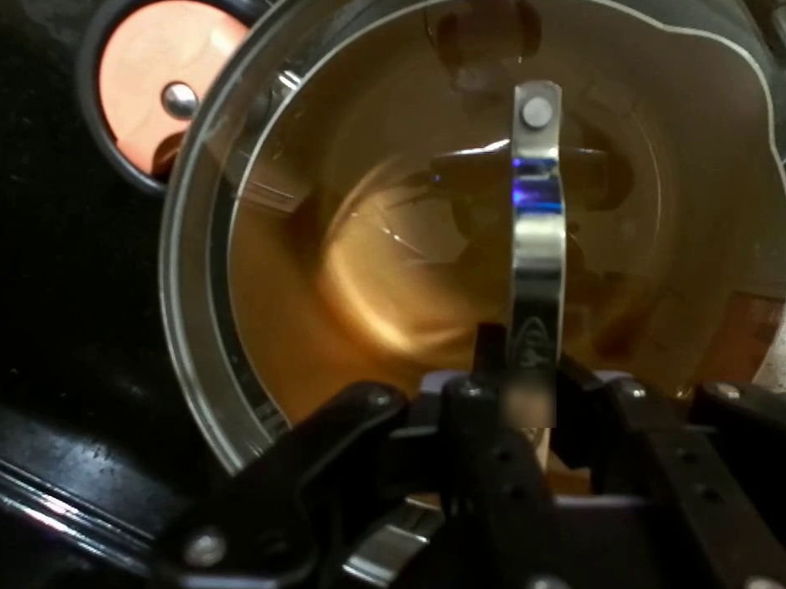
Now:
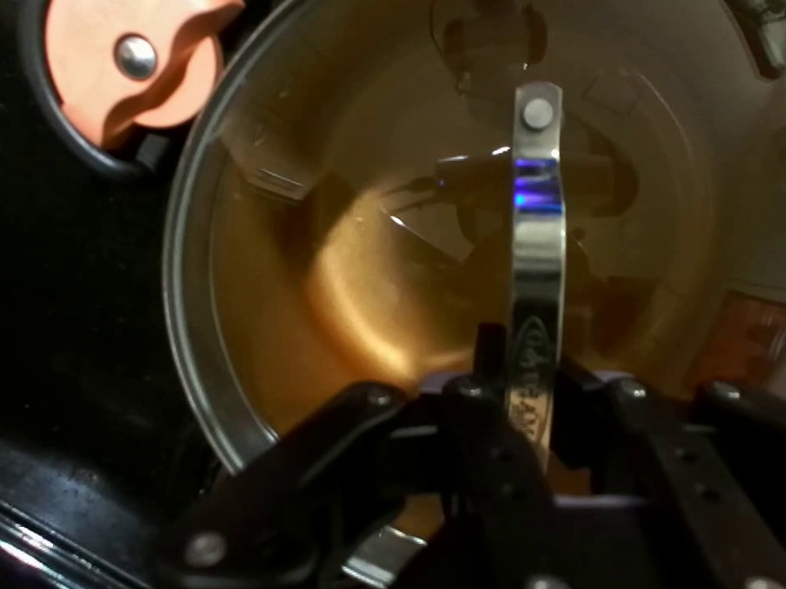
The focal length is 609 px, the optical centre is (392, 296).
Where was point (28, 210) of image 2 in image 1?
[57, 215]
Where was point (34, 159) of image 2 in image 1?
[60, 169]
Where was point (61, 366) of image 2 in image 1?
[93, 357]
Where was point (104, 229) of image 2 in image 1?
[128, 230]
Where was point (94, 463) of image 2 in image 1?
[127, 444]
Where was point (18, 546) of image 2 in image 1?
[63, 521]
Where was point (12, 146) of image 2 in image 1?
[39, 157]
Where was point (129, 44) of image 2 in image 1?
[173, 89]
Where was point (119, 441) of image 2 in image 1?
[150, 422]
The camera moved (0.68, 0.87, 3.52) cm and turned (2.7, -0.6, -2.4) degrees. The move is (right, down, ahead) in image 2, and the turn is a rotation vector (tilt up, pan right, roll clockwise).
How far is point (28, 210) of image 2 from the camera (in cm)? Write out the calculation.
Same point in image 1: (57, 215)
Lens distortion: small
With the camera's turn undone = (57, 215) rotated by (-2.7, 0.6, 2.4) degrees = (70, 231)
Disparity in x = 70 - 28 = 42 px
Pixels from centre = 70 - 392 = -322 px
Depth = (focal length * move right - pixels from centre * move ahead) / disparity = (609 * 0.68 - (-322) * 3.52) / 42 = (414.12 - (-1133.44)) / 42 = 1547.56 / 42 = 36.8 cm
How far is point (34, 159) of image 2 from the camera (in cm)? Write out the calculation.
Same point in image 1: (60, 169)
Lens distortion: small
With the camera's turn undone = (60, 169) rotated by (-2.7, 0.6, 2.4) degrees = (76, 186)
Disparity in x = 76 - 34 = 42 px
Pixels from centre = 76 - 392 = -316 px
Depth = (focal length * move right - pixels from centre * move ahead) / disparity = (609 * 0.68 - (-316) * 3.52) / 42 = (414.12 - (-1112.32)) / 42 = 1526.44 / 42 = 36.3 cm
